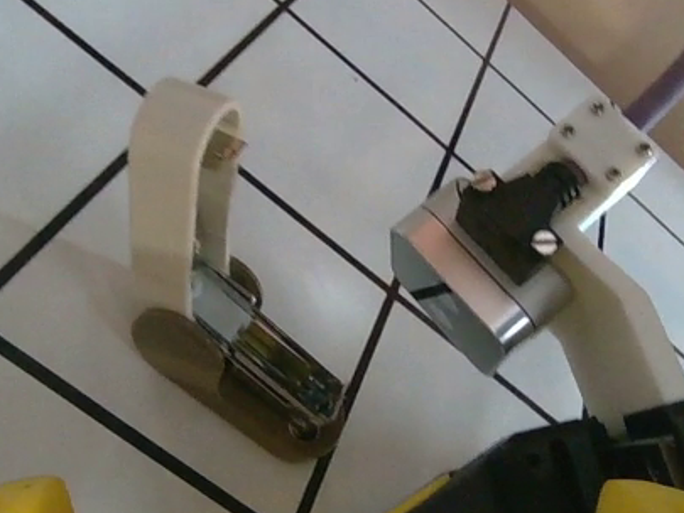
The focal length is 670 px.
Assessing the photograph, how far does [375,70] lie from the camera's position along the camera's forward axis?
315mm

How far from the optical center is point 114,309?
0.587 ft

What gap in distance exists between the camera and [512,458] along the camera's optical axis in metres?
0.124

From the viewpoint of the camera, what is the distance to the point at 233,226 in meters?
0.217

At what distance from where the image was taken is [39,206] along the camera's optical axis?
18.1 centimetres

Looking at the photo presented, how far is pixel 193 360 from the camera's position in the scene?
169 mm

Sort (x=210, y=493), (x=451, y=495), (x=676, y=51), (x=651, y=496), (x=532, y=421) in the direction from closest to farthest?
(x=651, y=496) → (x=451, y=495) → (x=210, y=493) → (x=532, y=421) → (x=676, y=51)

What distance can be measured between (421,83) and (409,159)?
5.8 cm

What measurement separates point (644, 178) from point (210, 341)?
36.3 cm

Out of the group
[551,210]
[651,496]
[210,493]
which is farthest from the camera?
[210,493]

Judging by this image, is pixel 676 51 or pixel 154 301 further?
pixel 676 51

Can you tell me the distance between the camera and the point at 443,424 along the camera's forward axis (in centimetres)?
22.8

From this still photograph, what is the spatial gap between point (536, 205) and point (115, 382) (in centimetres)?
11.1

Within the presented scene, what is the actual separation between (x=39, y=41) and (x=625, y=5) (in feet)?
1.420

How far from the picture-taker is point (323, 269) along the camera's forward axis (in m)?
0.231

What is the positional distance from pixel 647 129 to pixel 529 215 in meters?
0.036

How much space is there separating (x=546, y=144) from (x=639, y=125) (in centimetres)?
2.1

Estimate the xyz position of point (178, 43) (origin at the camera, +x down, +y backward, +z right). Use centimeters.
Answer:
(-7.9, -24.6, -6.1)

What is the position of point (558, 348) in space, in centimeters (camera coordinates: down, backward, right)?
(4.0, -28.8, 9.3)

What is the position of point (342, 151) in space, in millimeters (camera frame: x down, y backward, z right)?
(-42, -269, 0)

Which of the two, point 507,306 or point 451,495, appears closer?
point 451,495

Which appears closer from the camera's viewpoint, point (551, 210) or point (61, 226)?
point (551, 210)

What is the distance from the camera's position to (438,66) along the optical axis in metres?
0.352
